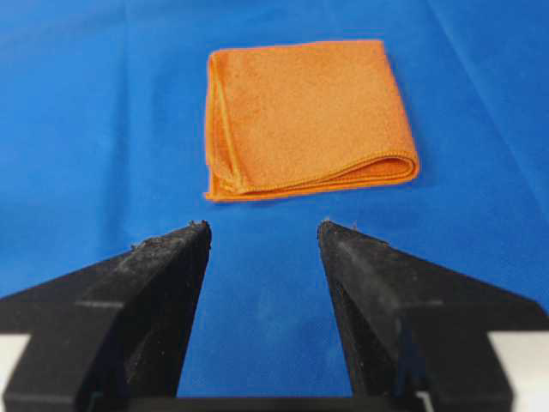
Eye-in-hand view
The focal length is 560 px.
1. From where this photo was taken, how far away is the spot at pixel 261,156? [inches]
Roughly 15.4 in from the viewpoint.
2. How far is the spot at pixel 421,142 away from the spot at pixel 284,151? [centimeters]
About 10.1 cm, straight-line.
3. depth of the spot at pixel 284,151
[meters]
Looks like 0.394 m.
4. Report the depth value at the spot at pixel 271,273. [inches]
Approximately 13.8 in.
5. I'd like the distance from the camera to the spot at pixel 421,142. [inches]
About 16.0 in.
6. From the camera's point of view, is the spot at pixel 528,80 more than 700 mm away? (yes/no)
No
